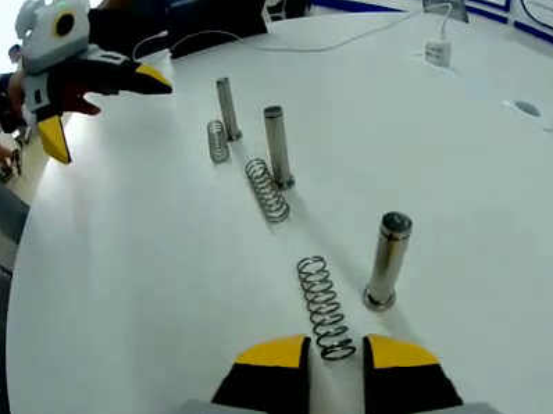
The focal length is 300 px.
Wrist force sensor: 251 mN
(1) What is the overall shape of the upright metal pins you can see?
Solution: Thin cylinders with flared bases
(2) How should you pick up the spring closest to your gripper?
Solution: Grip it gently across its coils so that it doesn't get crushed or slip away.
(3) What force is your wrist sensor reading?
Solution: Your wrist force sensor reads 251 mN.
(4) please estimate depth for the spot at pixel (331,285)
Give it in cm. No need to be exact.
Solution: 14
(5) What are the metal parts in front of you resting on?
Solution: They are resting on a white tabletop.
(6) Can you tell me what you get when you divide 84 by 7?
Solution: 12
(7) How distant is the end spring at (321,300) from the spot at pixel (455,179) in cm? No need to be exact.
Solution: 13
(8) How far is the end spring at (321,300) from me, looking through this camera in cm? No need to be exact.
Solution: 14
